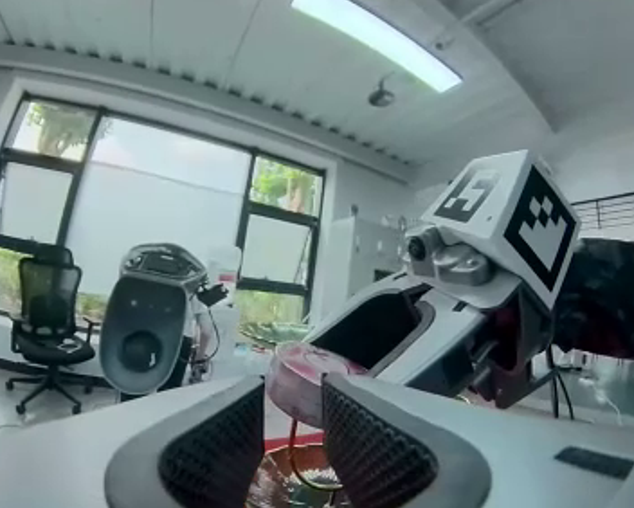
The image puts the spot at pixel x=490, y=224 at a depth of 0.13 metres.
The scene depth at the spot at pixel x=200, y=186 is 2.70 metres.
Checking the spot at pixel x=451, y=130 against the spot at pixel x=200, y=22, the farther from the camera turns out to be the spot at pixel x=451, y=130.
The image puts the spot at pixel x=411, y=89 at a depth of 2.20 metres.
